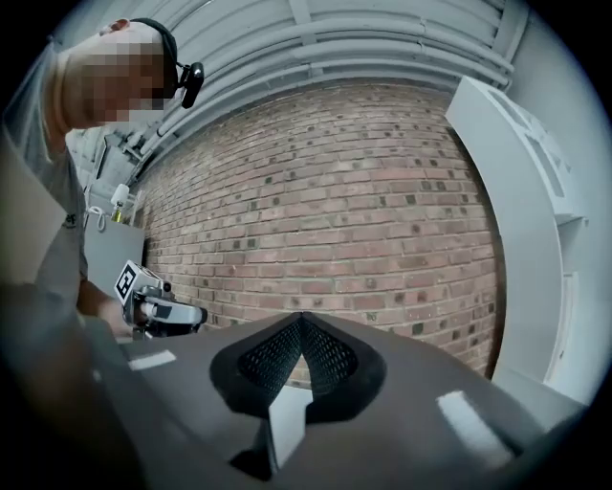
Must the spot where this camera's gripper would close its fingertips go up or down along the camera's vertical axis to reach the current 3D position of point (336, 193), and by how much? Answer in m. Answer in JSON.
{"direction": "up", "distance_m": 0.245}

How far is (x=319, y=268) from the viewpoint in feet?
1.646

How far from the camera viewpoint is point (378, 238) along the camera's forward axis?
0.472 meters

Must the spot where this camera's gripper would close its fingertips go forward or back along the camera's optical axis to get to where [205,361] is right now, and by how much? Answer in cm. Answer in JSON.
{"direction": "back", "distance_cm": 6.6}

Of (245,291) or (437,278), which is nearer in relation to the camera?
(437,278)

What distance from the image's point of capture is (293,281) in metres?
0.516

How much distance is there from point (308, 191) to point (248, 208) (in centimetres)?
28.6

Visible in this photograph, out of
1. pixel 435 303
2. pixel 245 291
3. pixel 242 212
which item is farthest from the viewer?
pixel 242 212

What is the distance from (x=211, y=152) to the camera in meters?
0.814

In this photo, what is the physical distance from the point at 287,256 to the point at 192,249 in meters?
0.575

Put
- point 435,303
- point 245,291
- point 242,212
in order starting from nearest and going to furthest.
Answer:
point 435,303 → point 245,291 → point 242,212

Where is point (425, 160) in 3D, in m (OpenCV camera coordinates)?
(0.516, -0.361, 0.472)

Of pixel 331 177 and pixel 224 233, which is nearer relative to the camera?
pixel 331 177

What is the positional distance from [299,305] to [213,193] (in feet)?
2.435

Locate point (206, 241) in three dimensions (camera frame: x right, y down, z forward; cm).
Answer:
(-51.8, -0.8, 65.9)

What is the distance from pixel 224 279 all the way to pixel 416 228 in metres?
0.810

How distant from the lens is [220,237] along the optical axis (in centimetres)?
63.8

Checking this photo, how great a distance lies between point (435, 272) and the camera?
0.400 m

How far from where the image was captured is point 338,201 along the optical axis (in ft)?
1.740

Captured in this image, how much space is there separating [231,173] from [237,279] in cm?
57.0

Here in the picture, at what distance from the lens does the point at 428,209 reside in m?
0.442

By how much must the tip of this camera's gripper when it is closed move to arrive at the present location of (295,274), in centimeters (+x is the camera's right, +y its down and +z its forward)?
(-3.1, 6.0, 41.2)

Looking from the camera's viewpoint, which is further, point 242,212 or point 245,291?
point 242,212

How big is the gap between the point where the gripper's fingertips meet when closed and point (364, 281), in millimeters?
413

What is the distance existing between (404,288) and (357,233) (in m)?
0.251

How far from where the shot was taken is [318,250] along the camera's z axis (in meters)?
0.514

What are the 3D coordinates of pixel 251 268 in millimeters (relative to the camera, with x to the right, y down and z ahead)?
(-228, 104, 567)
